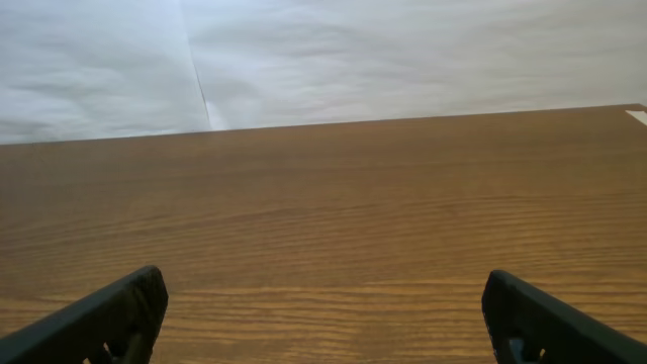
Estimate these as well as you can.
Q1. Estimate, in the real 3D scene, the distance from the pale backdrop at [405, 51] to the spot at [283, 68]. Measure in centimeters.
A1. About 21.2cm.

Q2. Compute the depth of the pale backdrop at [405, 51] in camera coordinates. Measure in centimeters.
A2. It's roughly 56.2cm from the lens.

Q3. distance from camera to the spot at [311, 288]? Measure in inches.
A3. I'd say 12.3in.

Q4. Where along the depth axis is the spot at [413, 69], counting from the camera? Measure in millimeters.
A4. About 578mm from the camera.

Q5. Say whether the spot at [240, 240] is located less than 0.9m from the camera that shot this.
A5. yes

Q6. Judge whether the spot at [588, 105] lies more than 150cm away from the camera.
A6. no

